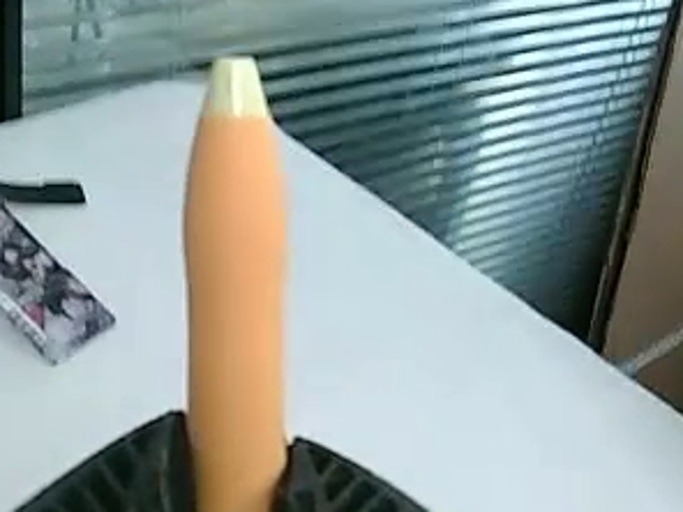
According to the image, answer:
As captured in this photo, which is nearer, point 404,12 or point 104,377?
point 104,377

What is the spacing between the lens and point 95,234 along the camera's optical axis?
629mm

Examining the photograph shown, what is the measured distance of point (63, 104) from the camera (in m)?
0.795

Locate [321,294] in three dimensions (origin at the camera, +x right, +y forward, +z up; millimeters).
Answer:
(-12, 611, -22)

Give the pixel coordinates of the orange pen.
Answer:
(234, 402)

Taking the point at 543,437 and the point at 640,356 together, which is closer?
the point at 543,437

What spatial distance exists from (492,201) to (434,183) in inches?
4.58

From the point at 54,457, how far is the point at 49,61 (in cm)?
39.5

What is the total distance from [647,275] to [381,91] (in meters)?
0.440

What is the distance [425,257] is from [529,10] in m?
0.531

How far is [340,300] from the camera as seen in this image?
2.000ft

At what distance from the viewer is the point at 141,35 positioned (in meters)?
0.818

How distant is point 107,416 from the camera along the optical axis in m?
0.499

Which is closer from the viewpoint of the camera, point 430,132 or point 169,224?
point 169,224

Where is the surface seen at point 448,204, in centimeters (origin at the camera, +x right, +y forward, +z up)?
(12.0, 117.6, 5.8)

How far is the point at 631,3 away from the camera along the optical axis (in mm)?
1203

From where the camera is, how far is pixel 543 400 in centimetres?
56.0

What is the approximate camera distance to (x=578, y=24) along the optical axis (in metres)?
1.166
